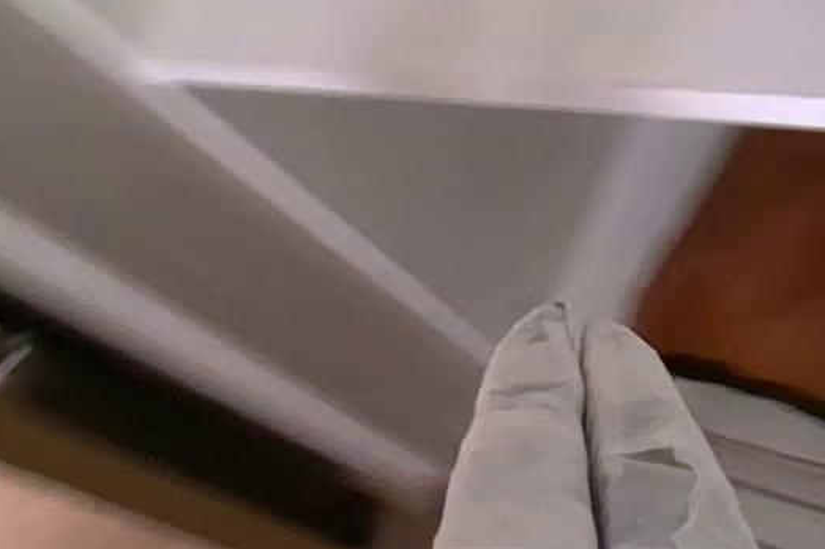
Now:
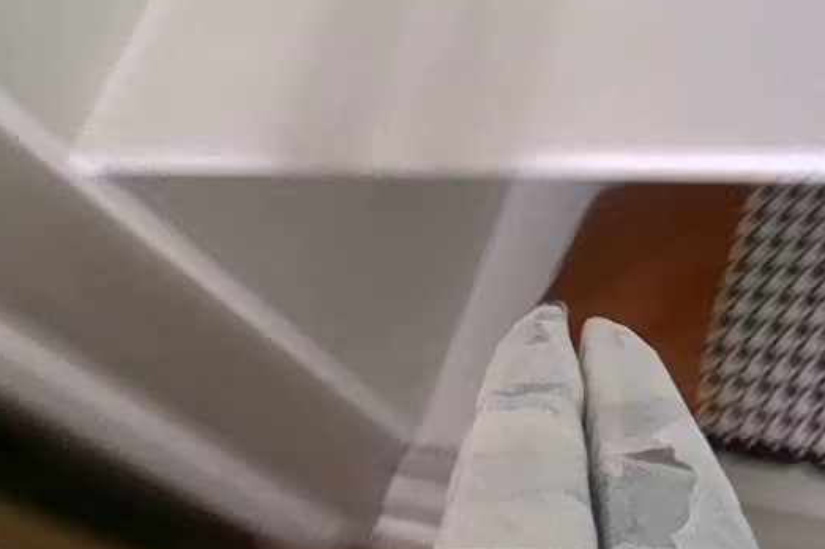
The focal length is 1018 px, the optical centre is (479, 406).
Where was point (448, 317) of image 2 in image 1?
[561, 247]
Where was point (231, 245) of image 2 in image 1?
[319, 166]
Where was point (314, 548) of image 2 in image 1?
[406, 485]
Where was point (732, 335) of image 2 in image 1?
out of view
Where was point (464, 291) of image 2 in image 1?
[581, 218]
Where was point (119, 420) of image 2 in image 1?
[194, 355]
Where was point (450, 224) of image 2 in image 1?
[569, 143]
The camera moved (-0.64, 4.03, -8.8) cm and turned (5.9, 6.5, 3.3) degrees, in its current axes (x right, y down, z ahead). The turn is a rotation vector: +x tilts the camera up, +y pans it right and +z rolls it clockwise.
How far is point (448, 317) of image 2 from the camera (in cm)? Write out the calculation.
In image 1: (561, 247)
Lens distortion: small
Without the rotation = (561, 247) rotated by (-5.9, -6.5, -3.3) degrees = (439, 352)
Parallax in y = 352 - 317 = 35 px
Pixels from centre = 352 - 406 = -54 px
Depth = (focal length × move down - pixels from centre × move ahead) / parallax = (1018 × 4.03 - (-54) × (-8.8)) / 35 = (4102.54 - 475.2) / 35 = 3627.34 / 35 = 103.6 cm
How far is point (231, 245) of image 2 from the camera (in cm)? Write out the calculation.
In image 1: (319, 166)
Lens distortion: small
Without the rotation = (319, 166) rotated by (-5.9, -6.5, -3.3) degrees = (191, 283)
Parallax in x = 191 - 231 = -40 px
Pixels from centre = 191 - 479 = -288 px
Depth = (focal length × move right - pixels from centre × move ahead) / parallax = (1018 × (-0.64) - (-288) × (-8.8)) / (-40) = (-651.52 - 2534.4) / (-40) = -3185.92 / (-40) = 79.6 cm
